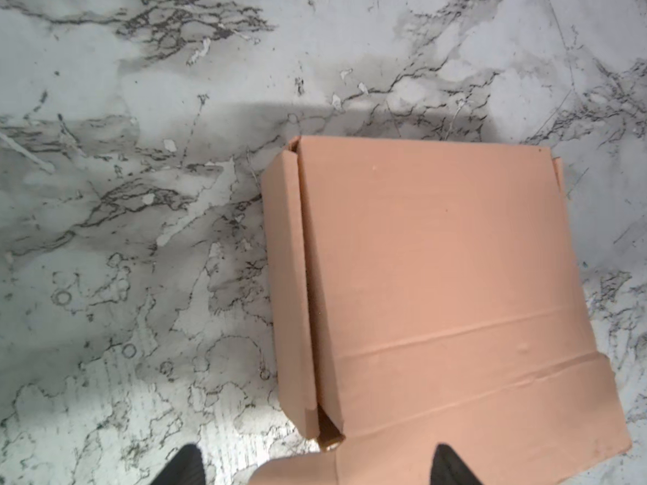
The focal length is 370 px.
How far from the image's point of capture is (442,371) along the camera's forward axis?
0.13m

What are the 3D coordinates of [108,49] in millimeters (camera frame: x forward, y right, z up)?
(149, -87, 73)

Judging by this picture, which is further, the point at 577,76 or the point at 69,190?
the point at 577,76

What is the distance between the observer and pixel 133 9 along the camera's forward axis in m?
0.15

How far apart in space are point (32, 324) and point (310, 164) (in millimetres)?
115

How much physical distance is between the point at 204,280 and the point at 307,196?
2.56 inches

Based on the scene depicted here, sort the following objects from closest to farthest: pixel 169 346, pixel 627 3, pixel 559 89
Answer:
pixel 169 346 < pixel 559 89 < pixel 627 3

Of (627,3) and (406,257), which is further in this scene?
(627,3)

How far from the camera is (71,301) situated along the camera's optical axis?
13.6 centimetres

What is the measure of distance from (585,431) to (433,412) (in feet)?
0.27

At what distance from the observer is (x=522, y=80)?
0.25m

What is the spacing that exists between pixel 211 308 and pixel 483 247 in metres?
0.12

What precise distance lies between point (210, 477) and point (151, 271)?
0.277 ft

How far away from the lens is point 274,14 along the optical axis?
18.0 centimetres

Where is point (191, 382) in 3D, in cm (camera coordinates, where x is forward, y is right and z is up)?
(15.1, -5.5, -5.5)

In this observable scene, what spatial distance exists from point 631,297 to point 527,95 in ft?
0.54

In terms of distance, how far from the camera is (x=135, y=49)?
0.15 m

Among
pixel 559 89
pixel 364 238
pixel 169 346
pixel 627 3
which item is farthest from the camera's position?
pixel 627 3

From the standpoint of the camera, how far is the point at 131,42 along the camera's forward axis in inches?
6.02

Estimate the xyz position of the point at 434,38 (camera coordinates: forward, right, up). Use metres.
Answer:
(0.220, 0.064, 0.110)

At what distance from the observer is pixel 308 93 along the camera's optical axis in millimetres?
184

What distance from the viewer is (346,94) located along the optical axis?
19.3 centimetres
